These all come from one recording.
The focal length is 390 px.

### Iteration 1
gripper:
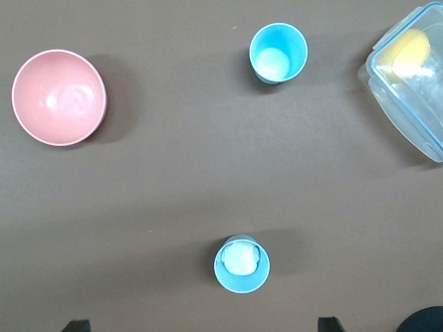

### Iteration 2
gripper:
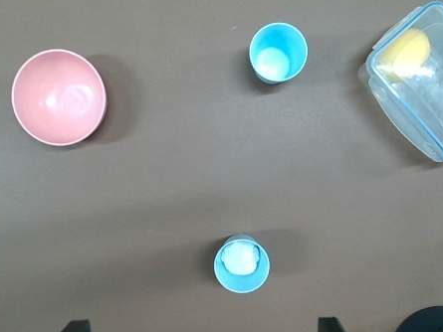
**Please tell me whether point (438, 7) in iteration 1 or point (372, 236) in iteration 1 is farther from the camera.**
Point (372, 236) in iteration 1.

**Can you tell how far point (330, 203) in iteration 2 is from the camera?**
Close to 597 millimeters.

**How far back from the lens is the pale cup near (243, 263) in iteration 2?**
Close to 575 millimeters.

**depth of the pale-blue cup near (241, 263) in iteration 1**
The camera is 576 millimeters from the pale-blue cup near (241, 263) in iteration 1.

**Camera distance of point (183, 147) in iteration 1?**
About 599 millimeters from the camera.

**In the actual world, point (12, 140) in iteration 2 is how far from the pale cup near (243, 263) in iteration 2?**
Approximately 406 millimeters.

